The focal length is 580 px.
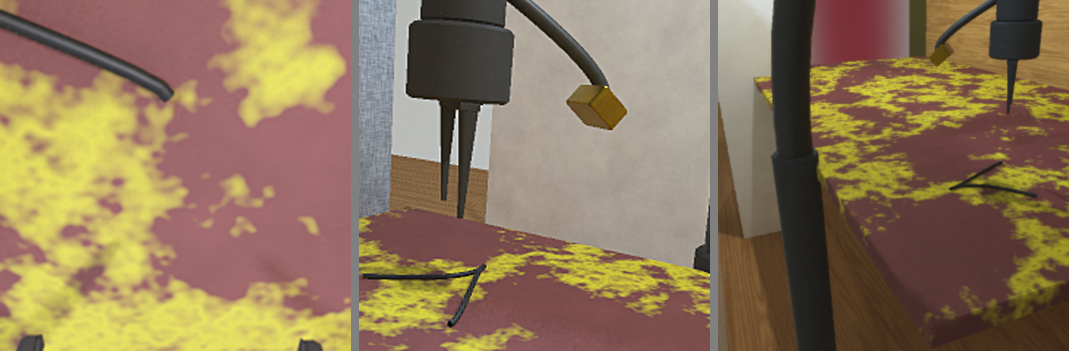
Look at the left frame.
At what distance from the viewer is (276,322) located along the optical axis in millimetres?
306

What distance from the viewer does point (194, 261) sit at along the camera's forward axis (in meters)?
0.28

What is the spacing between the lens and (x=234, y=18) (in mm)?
199

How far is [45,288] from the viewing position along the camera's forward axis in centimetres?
28.8
